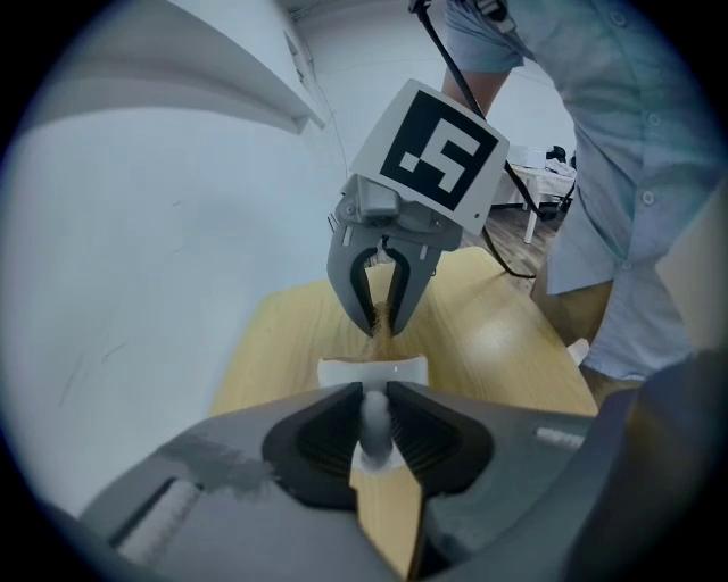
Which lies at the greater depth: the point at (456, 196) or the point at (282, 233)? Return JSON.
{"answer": "point at (282, 233)"}
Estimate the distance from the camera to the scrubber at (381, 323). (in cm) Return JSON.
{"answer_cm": 16.5}
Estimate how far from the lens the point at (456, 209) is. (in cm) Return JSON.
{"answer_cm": 9.4}
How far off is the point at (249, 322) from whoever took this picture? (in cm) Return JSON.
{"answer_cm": 39.4}
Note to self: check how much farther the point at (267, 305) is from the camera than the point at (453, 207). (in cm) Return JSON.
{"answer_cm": 33.6}
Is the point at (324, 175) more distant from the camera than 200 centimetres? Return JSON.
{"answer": false}
